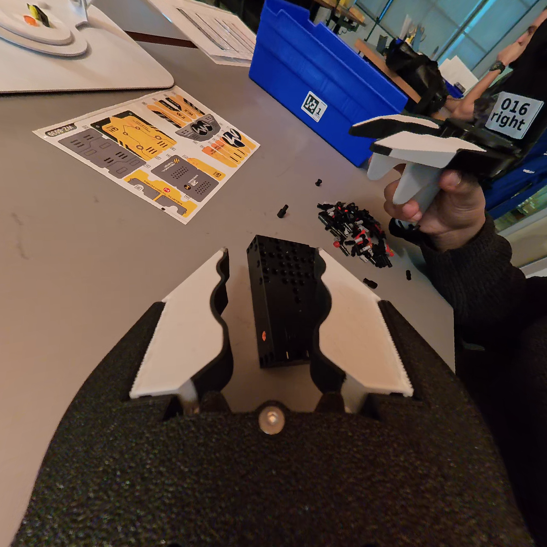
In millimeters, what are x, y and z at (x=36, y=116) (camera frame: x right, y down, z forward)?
(-190, -126, 184)

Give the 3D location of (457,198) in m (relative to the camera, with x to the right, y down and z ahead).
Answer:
(0.192, -0.078, 0.239)

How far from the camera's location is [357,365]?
6.8 cm

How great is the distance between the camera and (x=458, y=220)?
260 mm

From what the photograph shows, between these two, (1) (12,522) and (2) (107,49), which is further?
(2) (107,49)

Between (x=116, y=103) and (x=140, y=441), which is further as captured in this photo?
(x=116, y=103)

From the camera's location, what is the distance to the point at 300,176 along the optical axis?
0.331m

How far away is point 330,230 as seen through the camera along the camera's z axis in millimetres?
296

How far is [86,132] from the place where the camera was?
199 mm

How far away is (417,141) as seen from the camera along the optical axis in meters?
0.176

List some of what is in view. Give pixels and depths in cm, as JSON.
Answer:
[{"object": "blue bin", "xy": [319, 89], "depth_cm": 38.7}, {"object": "grey table", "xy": [74, 281], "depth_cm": 14.0}]

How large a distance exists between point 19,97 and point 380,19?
6.888m

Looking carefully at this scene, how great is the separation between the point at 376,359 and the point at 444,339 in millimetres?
291

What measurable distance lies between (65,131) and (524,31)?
7.396 meters

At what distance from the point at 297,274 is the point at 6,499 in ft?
0.619

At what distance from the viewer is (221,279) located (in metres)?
0.104

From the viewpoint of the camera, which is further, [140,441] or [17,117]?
[17,117]

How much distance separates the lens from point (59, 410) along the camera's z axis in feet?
0.364
